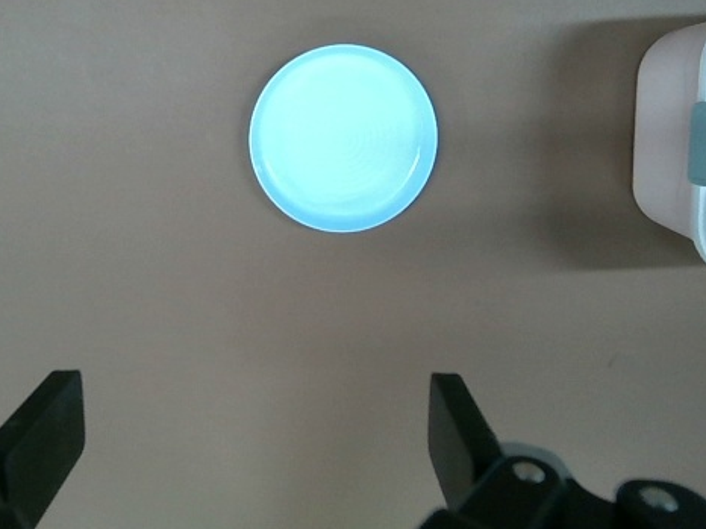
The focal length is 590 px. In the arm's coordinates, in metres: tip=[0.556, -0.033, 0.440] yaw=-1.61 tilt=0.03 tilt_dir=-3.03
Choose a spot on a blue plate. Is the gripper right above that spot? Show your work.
Blue plate: at (343, 138)
Going straight down, the gripper lands at: (280, 193)
Offset right in the picture ≈ 0.063 m
Offset up in the picture ≈ 0.054 m
Picture right, in the arm's axes = (cos(yaw), sin(yaw)) = (cos(-1.61), sin(-1.61)) = (-0.039, -0.999)
Picture up, in the arm's axes = (-sin(yaw), cos(yaw)) = (0.999, -0.039)
Move = offset right × picture right + offset up × picture up = 0.063 × (-0.039, -0.999) + 0.054 × (0.999, -0.039) = (0.051, -0.065) m
Target = tip + move = (0.556, -0.033) + (0.051, -0.065) = (0.607, -0.098) m
Distance to move = √(0.051² + (-0.065)²) = 0.083 m
Lined up (within 0.02 m)? 0.083 ≥ 0.02, so no
